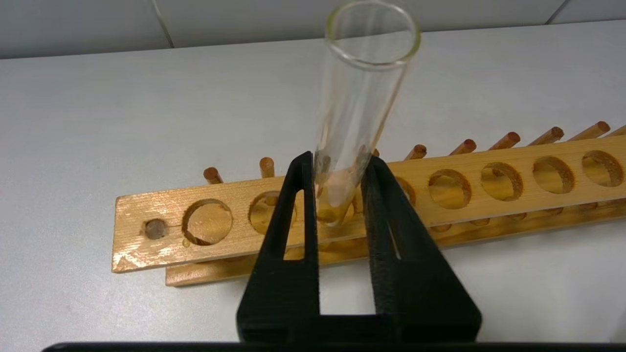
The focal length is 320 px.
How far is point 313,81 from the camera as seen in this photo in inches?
11.66

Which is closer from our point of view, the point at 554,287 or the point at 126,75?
the point at 554,287

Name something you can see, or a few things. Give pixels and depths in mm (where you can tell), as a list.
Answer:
- yellow tube [359,98]
- rack [513,184]: 169 mm

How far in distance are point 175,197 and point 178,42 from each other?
0.225 meters

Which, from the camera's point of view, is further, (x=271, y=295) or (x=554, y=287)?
(x=554, y=287)

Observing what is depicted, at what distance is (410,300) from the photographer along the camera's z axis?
70 mm

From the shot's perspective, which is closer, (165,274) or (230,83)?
(165,274)

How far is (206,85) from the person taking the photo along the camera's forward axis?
0.288 meters

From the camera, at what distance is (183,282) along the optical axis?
0.667 ft

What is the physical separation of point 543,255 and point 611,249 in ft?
0.183

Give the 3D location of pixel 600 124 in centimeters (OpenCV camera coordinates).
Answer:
(18.0, -3.0, 19.4)

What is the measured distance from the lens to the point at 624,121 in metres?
0.295

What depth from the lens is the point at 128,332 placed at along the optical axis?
0.201 meters

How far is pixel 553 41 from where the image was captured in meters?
0.337

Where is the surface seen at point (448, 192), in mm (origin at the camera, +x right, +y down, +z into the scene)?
(75, 10, 171)

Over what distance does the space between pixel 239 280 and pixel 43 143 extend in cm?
20.0

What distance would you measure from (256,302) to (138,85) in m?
0.278

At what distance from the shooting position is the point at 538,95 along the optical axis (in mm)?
303
